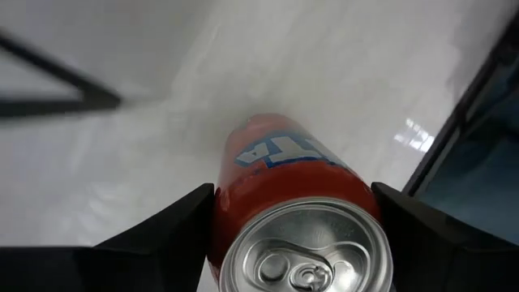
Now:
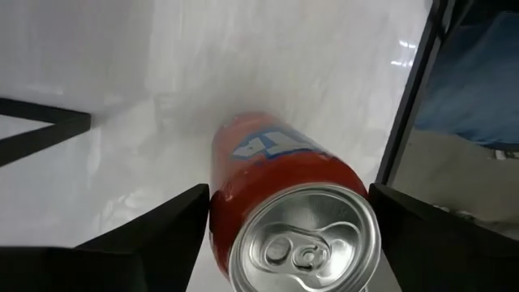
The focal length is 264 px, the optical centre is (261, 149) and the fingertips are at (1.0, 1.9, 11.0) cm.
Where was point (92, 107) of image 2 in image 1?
[122, 92]
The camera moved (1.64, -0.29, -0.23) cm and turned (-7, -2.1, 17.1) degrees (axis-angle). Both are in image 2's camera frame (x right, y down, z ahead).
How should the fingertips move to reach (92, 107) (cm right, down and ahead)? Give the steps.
Match in image 1: (122, 92)
Lens distortion: small
Without the rotation = (122, 92) rotated by (7, 2.1, -17.1) degrees = (115, 102)
Shift in x = 115 − 92 = 23 px
Pixels from centre = 115 − 261 = -146 px
Depth = (focal length × move right − pixels from centre × move ahead) / shift = (264 × 1.64 − (-146) × (-0.23)) / 23 = (432.96 − 33.58) / 23 = 399.38 / 23 = 17.4 cm
Right of the camera ≈ -11.4 cm
Down from the camera ≈ -2.8 cm
From the fingertips = (right, down, depth) − fingertips = (-11.4, -2.8, 17.4) − (1.0, 1.9, 11.0) = (-12.4, -4.7, 6.4) cm
Is that point where the fingertips would close? no
